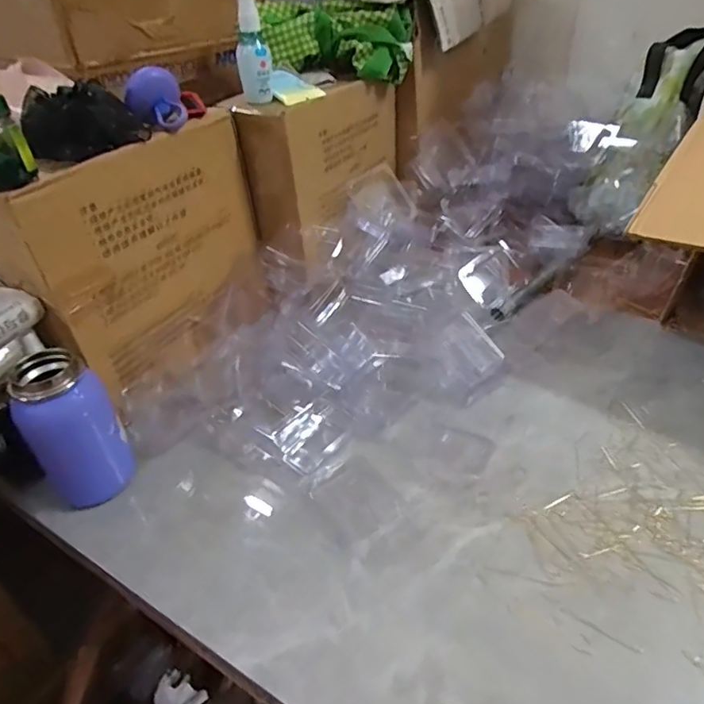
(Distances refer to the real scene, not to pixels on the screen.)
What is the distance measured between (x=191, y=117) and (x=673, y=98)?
0.72 metres

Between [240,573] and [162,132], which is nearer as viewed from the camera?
[240,573]

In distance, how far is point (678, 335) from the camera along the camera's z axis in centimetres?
67.2

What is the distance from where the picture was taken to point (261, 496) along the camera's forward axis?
506mm

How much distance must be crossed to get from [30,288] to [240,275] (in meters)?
0.25

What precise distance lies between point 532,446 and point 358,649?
0.26m

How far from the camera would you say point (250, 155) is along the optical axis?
2.192ft

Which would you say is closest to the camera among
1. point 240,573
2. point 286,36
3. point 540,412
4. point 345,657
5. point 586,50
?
point 345,657

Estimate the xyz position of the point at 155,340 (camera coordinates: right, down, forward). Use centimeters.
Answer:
(-22.3, -1.3, 61.8)

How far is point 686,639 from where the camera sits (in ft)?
1.25

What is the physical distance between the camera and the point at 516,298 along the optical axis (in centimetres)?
72.5

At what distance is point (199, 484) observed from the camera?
52.8 cm

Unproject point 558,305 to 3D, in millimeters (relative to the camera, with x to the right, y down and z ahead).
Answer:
(274, -61, 698)

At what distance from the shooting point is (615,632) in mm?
388

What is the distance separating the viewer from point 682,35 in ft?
2.77

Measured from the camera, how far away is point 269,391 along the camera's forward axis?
618 millimetres

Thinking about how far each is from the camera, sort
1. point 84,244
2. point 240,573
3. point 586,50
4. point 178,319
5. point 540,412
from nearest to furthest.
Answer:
1. point 240,573
2. point 84,244
3. point 540,412
4. point 178,319
5. point 586,50

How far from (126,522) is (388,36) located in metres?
0.67

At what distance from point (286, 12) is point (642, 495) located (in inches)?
29.45

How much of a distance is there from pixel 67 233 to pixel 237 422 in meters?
0.24

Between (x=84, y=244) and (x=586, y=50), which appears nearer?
(x=84, y=244)

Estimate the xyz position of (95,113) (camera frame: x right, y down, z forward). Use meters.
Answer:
(-0.239, -0.222, 0.504)

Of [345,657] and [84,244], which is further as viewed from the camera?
[84,244]
